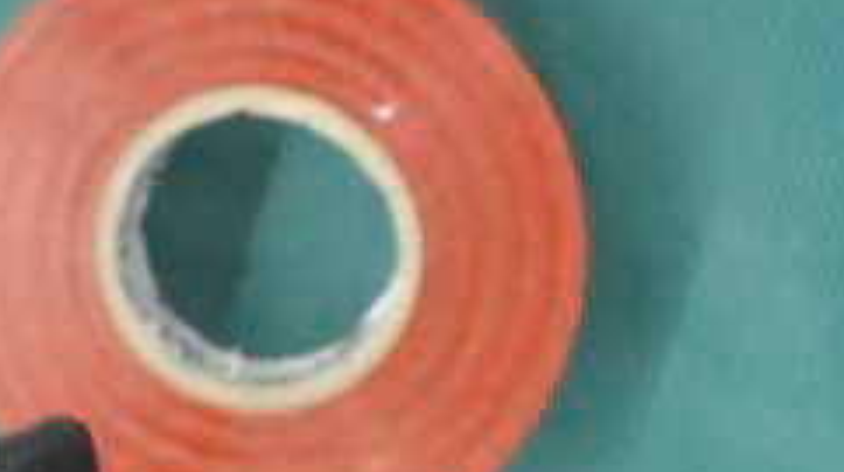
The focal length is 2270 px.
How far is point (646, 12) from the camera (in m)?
0.264
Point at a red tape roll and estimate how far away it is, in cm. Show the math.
Location: (309, 459)
Opposite edges: (21, 26), (508, 457)
Size in the image = sqrt((508 - 21)^2 + (457 - 26)^2) = 650 px
True size: about 7.1 cm
Distance from the camera = focal length * true size / size in the image = 2270 * 7.1 / 650 = 24.8 cm
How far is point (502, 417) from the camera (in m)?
0.255
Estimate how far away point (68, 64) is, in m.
0.246
